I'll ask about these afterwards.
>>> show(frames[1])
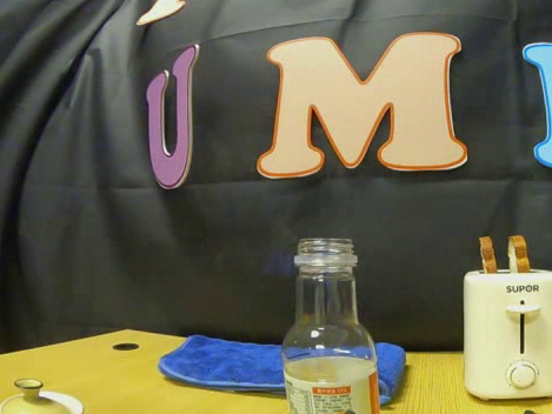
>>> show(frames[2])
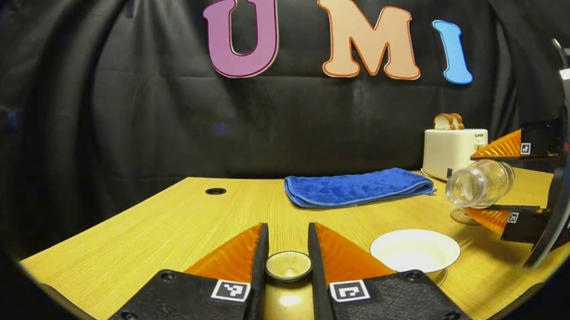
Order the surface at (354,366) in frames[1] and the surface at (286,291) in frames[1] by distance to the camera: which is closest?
the surface at (354,366) in frames[1]
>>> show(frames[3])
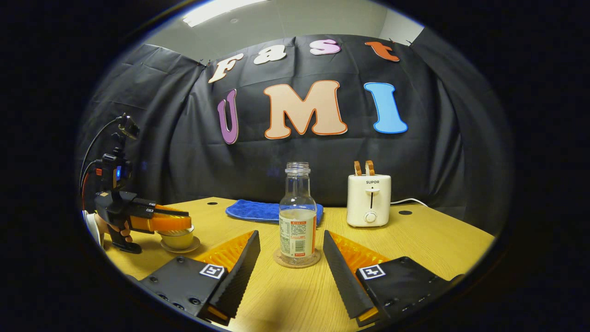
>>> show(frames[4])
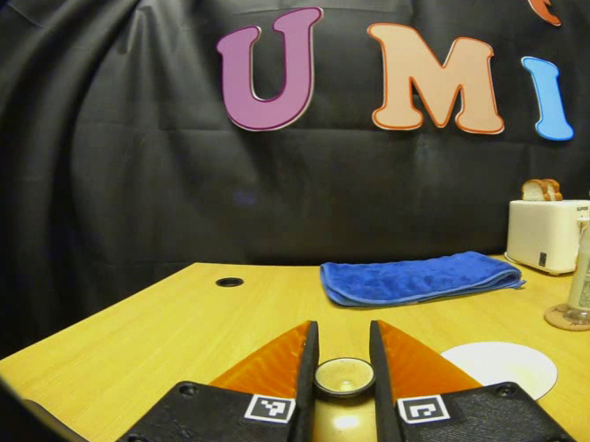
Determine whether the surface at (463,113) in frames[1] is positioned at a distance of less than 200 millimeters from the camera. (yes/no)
no
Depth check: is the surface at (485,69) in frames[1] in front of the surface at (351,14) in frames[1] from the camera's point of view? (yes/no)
yes
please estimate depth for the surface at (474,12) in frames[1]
602 millimeters
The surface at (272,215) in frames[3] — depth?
454 millimeters
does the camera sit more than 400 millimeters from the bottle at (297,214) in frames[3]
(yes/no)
no
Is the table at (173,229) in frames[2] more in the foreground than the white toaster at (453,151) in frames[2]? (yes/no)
yes
